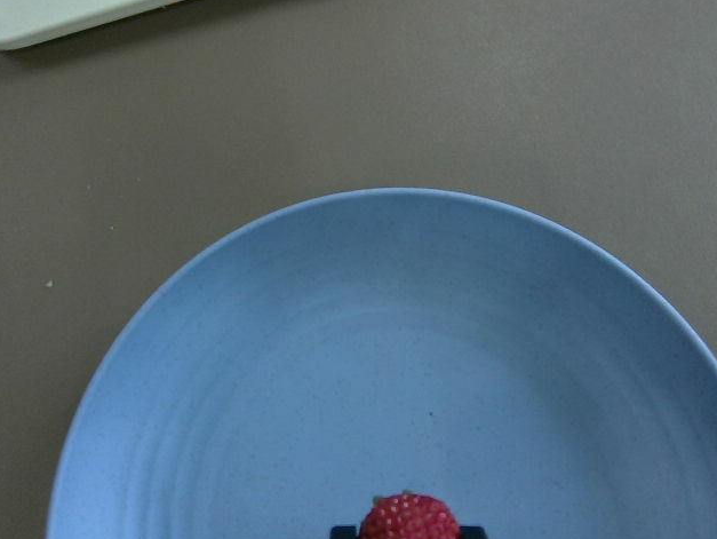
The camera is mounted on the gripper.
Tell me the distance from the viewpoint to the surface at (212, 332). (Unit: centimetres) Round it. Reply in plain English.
19 cm or so.
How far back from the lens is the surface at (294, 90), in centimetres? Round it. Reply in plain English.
23 cm, roughly.
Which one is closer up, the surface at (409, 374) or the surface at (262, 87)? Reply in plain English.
It's the surface at (409, 374).
